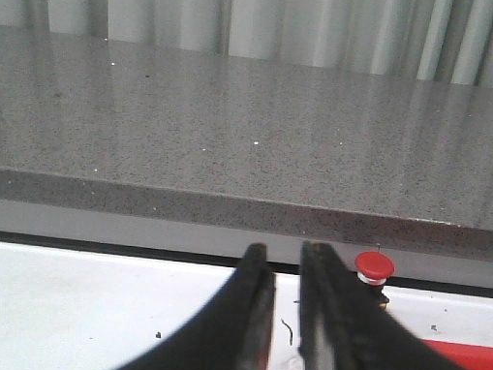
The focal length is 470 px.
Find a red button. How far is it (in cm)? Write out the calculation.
Location: (373, 264)
Edges: (362, 253), (387, 277)
Span in pixels = √((387 - 362)² + (277 - 253)²) = 35 px
Real span ≈ 3.6 cm
Distance from the camera = focal length · real span / span in pixels = 470 · 3.6 / 35 = 48.3 cm
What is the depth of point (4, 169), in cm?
51.6
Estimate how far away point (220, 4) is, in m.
1.098
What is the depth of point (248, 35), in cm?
108.3
